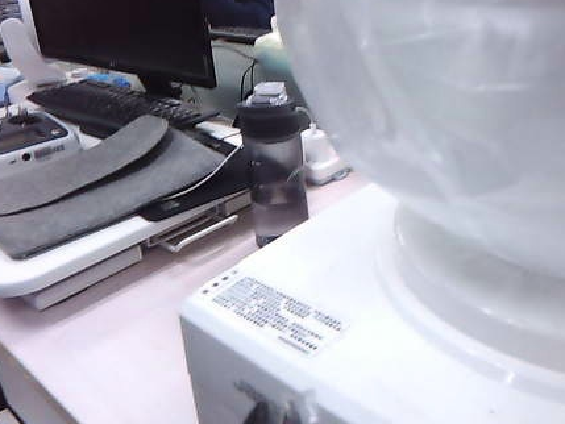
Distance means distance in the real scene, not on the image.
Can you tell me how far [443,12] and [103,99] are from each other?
41.23 inches

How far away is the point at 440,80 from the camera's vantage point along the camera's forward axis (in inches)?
6.84

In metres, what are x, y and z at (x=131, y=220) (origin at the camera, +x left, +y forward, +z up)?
(0.180, 0.733, -0.009)

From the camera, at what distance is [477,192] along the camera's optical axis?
0.619 feet

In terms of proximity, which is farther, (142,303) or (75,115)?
(75,115)

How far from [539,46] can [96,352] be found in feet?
1.82

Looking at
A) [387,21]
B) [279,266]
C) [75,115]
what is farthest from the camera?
[75,115]

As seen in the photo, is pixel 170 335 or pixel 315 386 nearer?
pixel 315 386

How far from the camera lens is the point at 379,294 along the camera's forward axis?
0.29 meters

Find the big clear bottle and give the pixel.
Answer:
(528, 53)

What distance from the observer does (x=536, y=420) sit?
21.4cm

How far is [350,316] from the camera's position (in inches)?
10.99

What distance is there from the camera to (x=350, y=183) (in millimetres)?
906

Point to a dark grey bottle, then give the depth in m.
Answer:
(273, 171), 0.696 m

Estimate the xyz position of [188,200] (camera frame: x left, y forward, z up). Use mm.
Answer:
(117, 762, 15)

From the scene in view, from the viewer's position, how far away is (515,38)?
0.511ft

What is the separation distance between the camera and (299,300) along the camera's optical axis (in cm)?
29.5

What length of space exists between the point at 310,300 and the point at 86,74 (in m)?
1.29

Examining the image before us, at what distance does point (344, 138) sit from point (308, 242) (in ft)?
0.32
